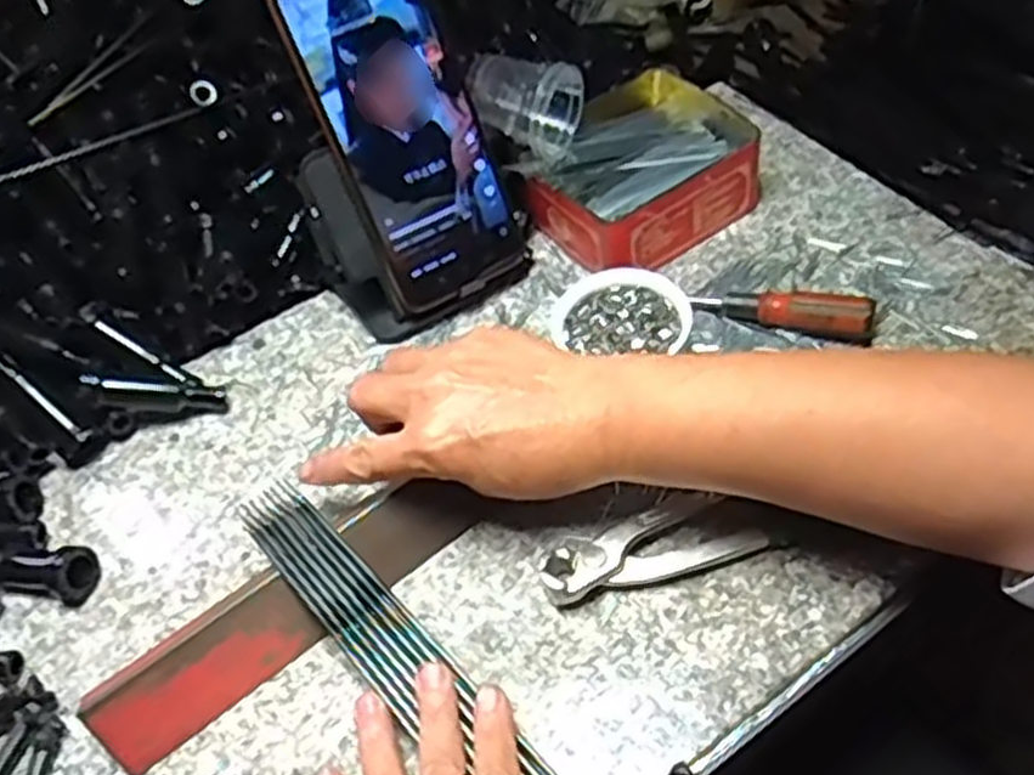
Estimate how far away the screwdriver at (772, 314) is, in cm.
50.9
